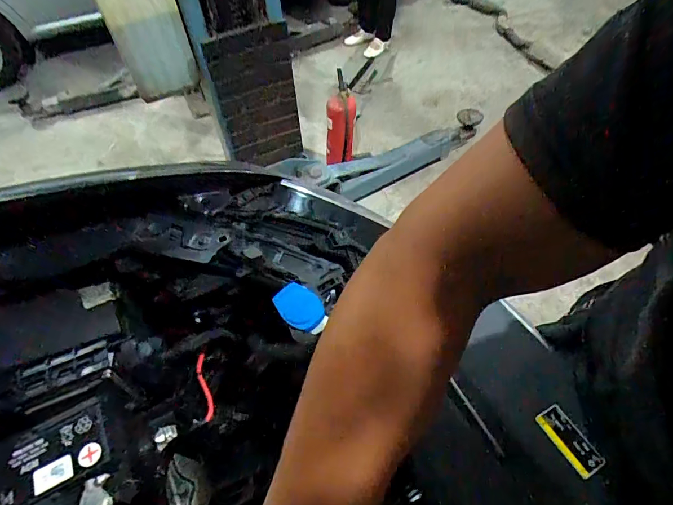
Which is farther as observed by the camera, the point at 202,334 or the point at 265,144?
the point at 265,144

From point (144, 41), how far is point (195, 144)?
1421mm

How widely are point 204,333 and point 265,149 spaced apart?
114.9cm

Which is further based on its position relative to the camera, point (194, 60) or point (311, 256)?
point (194, 60)

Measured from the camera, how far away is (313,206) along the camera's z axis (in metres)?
0.71

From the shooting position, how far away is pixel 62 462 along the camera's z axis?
0.47 metres

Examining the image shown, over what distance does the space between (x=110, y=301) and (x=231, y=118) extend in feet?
3.41

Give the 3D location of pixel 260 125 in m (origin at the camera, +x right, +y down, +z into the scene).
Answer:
(-0.291, -0.484, 1.547)

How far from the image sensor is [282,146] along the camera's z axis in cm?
166.8

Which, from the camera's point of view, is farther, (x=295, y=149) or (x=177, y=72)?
(x=295, y=149)

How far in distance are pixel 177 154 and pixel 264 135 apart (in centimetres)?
127.4

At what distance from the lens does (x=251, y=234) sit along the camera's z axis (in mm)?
671

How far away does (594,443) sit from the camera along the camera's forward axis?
0.50 meters

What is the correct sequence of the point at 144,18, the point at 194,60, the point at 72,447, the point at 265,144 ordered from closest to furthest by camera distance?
the point at 72,447, the point at 144,18, the point at 194,60, the point at 265,144

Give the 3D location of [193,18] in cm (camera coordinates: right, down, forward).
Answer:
(-40.0, -65.4, 113.9)

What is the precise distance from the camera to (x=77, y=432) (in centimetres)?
48.9

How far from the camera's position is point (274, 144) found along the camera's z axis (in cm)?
165.8

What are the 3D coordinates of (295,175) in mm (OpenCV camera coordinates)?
(-156, -294, 1554)

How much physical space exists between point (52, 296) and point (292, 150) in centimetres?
121.0

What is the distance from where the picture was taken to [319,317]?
0.59m

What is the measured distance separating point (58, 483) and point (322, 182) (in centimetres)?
130.1

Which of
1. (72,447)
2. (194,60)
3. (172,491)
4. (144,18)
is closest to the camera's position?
(72,447)

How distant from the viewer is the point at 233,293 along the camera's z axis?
0.68 m
